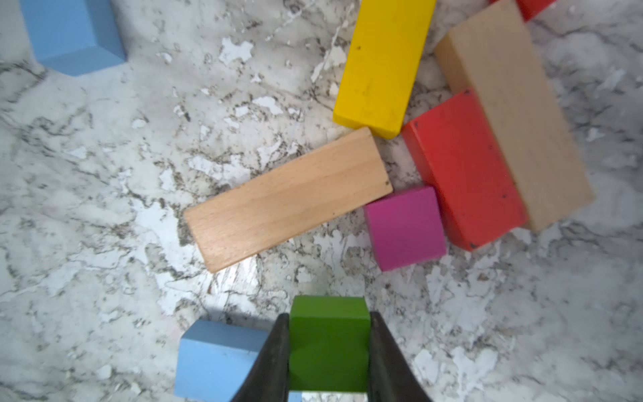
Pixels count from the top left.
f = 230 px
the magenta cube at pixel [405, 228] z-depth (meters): 0.099
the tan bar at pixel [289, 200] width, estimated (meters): 0.029
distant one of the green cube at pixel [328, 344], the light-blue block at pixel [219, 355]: light-blue block
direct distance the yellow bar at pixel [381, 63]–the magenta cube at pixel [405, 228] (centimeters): 6.6
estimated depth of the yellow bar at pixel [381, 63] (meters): 0.094
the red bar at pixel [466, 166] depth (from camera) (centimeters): 9.7
